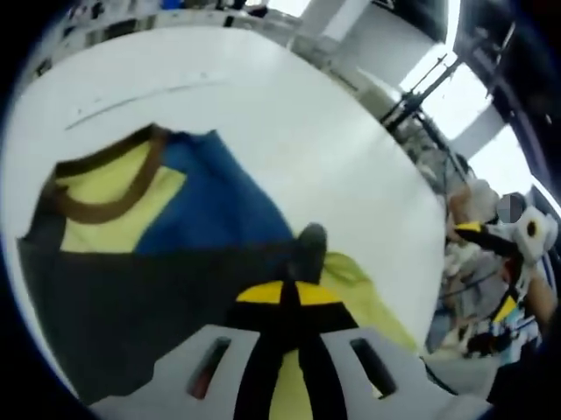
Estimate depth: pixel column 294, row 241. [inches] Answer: 6.3 inches
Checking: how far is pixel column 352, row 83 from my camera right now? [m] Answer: 3.638 metres
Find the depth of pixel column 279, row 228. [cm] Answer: 16.0 centimetres
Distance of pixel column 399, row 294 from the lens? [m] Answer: 0.204 metres
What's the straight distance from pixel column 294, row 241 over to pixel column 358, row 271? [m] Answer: 0.084 metres
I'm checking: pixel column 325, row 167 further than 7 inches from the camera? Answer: yes
